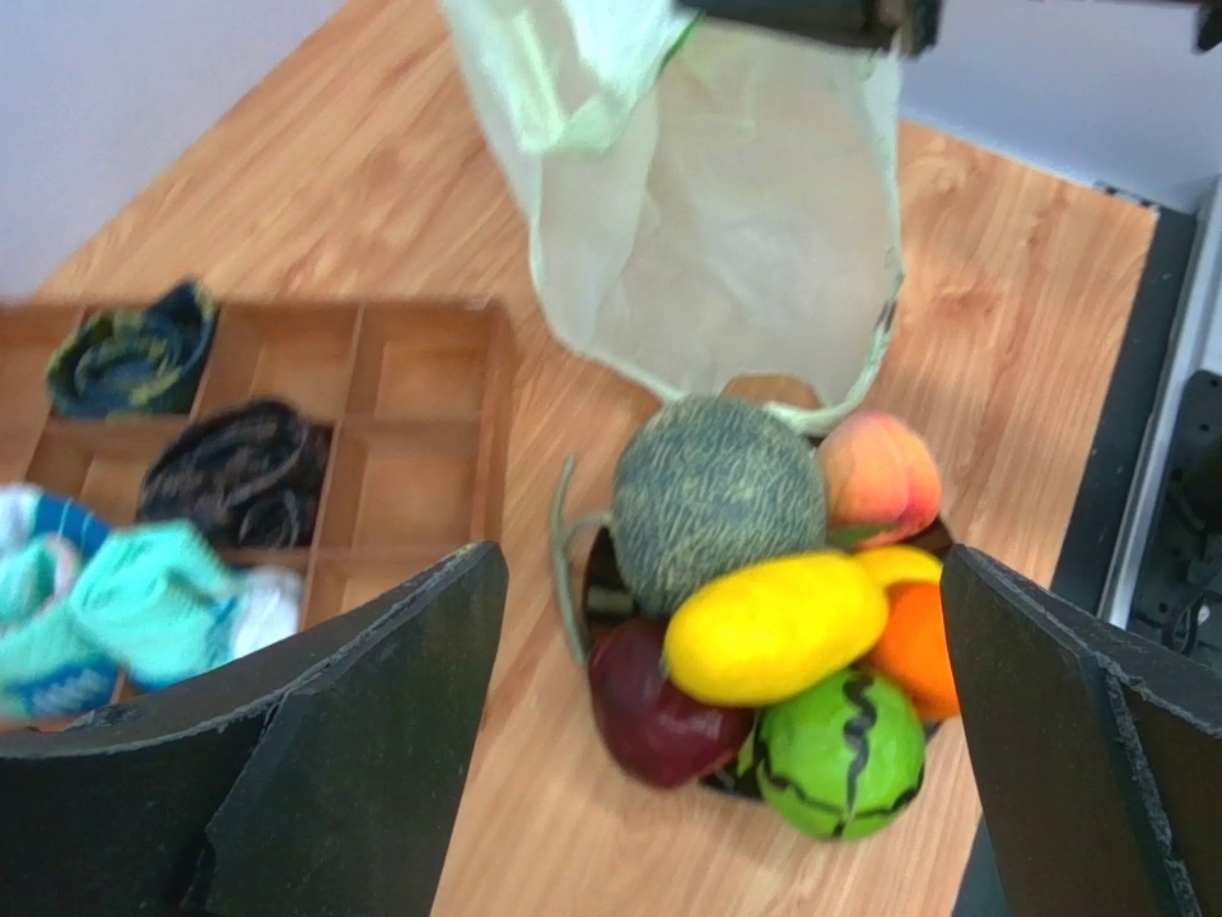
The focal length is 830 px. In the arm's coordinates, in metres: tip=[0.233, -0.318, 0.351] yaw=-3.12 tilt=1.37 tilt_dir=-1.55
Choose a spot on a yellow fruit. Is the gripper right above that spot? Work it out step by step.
Yellow fruit: pixel (773, 624)
Where the gripper would land: (709, 800)
Offset right in the image ~ 0.024 m
Offset up in the image ~ 0.052 m
Image right, in the arm's axes = (cos(yaw), sin(yaw)) = (cos(-3.12), sin(-3.12)) = (-1.000, -0.022)
Image up, in the arm's axes = (-sin(yaw), cos(yaw)) = (0.022, -1.000)
Move = offset right * image right + offset up * image up = 0.024 * (-1.000, -0.022) + 0.052 * (0.022, -1.000) = (-0.023, -0.053) m
Target = tip + move = (0.233, -0.318) + (-0.023, -0.053) = (0.210, -0.371) m
Length of the move = sqrt((-0.023)**2 + (-0.053)**2) = 0.058 m
Lined up (within 0.02 m)? 0.058 >= 0.02, so no
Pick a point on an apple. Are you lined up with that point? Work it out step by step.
Apple: pixel (651, 710)
Where the gripper would land: (709, 800)
Offset right in the image ~ -0.028 m
Offset up in the image ~ 0.029 m
Image right, in the arm's axes = (cos(yaw), sin(yaw)) = (cos(-3.12), sin(-3.12)) = (-1.000, -0.022)
Image up, in the arm's axes = (-sin(yaw), cos(yaw)) = (0.022, -1.000)
Move = offset right * image right + offset up * image up = -0.028 * (-1.000, -0.022) + 0.029 * (0.022, -1.000) = (0.029, -0.028) m
Target = tip + move = (0.233, -0.318) + (0.029, -0.028) = (0.262, -0.346) m
Length of the move = sqrt(0.029**2 + (-0.028)**2) = 0.040 m
Lined up (within 0.02 m)? 0.040 >= 0.02, so no
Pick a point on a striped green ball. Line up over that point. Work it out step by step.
Striped green ball: pixel (842, 752)
Where the gripper would land: (709, 800)
Offset right in the image ~ 0.056 m
Offset up in the image ~ 0.009 m
Image right, in the arm's axes = (cos(yaw), sin(yaw)) = (cos(-3.12), sin(-3.12)) = (-1.000, -0.022)
Image up, in the arm's axes = (-sin(yaw), cos(yaw)) = (0.022, -1.000)
Move = offset right * image right + offset up * image up = 0.056 * (-1.000, -0.022) + 0.009 * (0.022, -1.000) = (-0.056, -0.010) m
Target = tip + move = (0.233, -0.318) + (-0.056, -0.010) = (0.177, -0.328) m
Length of the move = sqrt((-0.056)**2 + (-0.010)**2) = 0.057 m
Lined up already (within 0.02 m)? 0.057 >= 0.02, so no
